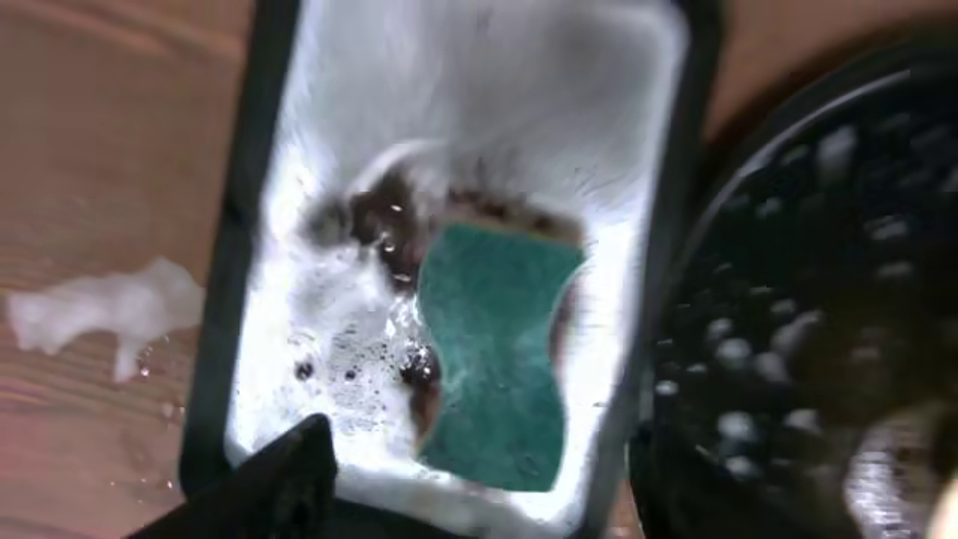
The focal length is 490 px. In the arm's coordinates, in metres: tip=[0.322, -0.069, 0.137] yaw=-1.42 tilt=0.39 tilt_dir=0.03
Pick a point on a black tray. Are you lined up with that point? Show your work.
Black tray: at (810, 300)
Spot straight below the gripper: (467, 326)
Gap right in the image ~ 0.172 m
Gap up in the image ~ 0.009 m
Image right, in the arm's axes = (cos(yaw), sin(yaw)) = (cos(-1.42), sin(-1.42)) = (0.150, -0.989)
Image up, in the arm's axes = (-sin(yaw), cos(yaw)) = (0.989, 0.150)
Move = gap right * image right + gap up * image up = 0.172 * (0.150, -0.989) + 0.009 * (0.989, 0.150) = (0.035, -0.169) m
Target = tip + move = (0.322, -0.069) + (0.035, -0.169) = (0.357, -0.238) m
Length of the move = sqrt(0.035**2 + (-0.169)**2) = 0.173 m
Lined up (within 0.02 m)? 0.173 >= 0.02, so no
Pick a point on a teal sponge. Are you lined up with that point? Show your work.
Teal sponge: at (494, 352)
Spot straight below the gripper: (467, 326)
Gap right in the image ~ 0.013 m
Gap up in the image ~ -0.012 m
Image right, in the arm's axes = (cos(yaw), sin(yaw)) = (cos(-1.42), sin(-1.42)) = (0.150, -0.989)
Image up, in the arm's axes = (-sin(yaw), cos(yaw)) = (0.989, 0.150)
Move = gap right * image right + gap up * image up = 0.013 * (0.150, -0.989) + (-0.012) * (0.989, 0.150) = (-0.010, -0.015) m
Target = tip + move = (0.322, -0.069) + (-0.010, -0.015) = (0.312, -0.084) m
Length of the move = sqrt((-0.010)**2 + (-0.015)**2) = 0.018 m
Lined up (within 0.02 m)? 0.018 < 0.02, so yes
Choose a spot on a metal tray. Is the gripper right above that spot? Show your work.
Metal tray: at (629, 90)
Spot straight below the gripper: (467, 326)
Gap right in the image ~ 0.075 m
Gap up in the image ~ 0.107 m
Image right, in the arm's axes = (cos(yaw), sin(yaw)) = (cos(-1.42), sin(-1.42)) = (0.150, -0.989)
Image up, in the arm's axes = (-sin(yaw), cos(yaw)) = (0.989, 0.150)
Move = gap right * image right + gap up * image up = 0.075 * (0.150, -0.989) + 0.107 * (0.989, 0.150) = (0.117, -0.058) m
Target = tip + move = (0.322, -0.069) + (0.117, -0.058) = (0.439, -0.127) m
Length of the move = sqrt(0.117**2 + (-0.058)**2) = 0.131 m
Lined up (within 0.02 m)? 0.131 >= 0.02, so no
